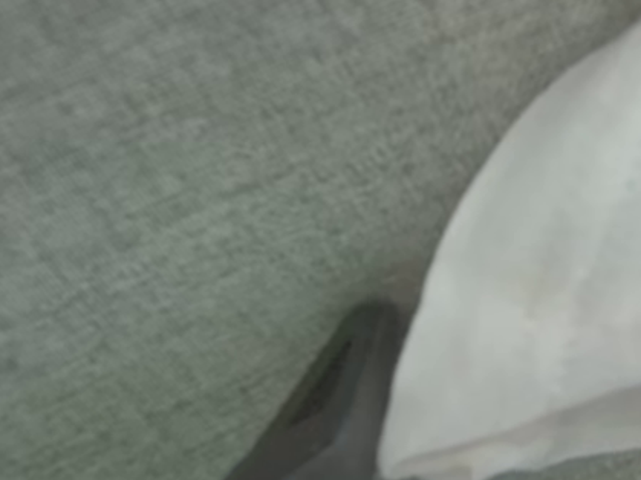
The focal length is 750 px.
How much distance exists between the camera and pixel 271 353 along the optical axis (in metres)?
0.097

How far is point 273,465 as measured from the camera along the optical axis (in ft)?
0.261

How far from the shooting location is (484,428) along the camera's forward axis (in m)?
0.095

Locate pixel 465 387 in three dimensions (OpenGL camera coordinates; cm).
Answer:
(1.8, -1.9, -9.4)

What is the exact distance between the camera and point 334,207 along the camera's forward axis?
0.090 metres

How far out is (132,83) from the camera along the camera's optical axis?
8.8 cm

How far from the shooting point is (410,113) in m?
0.085

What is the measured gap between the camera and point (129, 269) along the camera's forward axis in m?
0.095

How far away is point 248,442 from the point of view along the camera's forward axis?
10.2cm

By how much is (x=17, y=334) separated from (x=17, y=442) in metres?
0.016

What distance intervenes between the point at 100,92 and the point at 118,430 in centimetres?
4.3

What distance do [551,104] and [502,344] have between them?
31 mm

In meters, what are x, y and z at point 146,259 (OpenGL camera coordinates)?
(-0.019, -0.002, -0.094)

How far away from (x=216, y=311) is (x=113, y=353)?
1.4 cm

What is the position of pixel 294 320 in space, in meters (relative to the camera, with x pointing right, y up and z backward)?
(-0.003, -0.010, -0.095)

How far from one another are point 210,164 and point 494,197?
0.032 meters

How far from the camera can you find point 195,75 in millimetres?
87

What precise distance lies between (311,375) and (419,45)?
40 mm
